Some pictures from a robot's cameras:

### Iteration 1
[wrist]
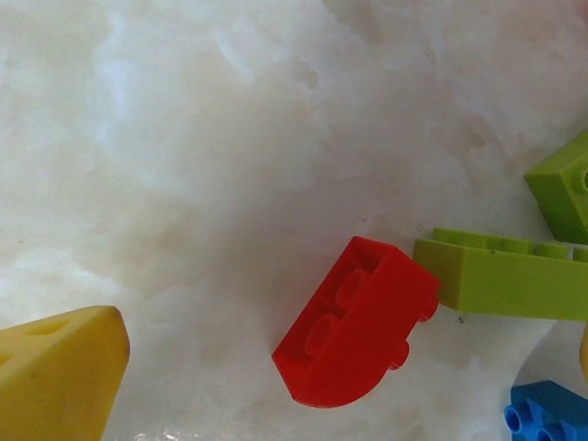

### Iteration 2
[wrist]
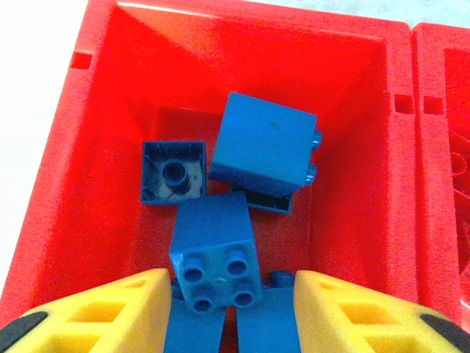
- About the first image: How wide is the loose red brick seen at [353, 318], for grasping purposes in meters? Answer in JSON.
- {"value_m": 0.05}
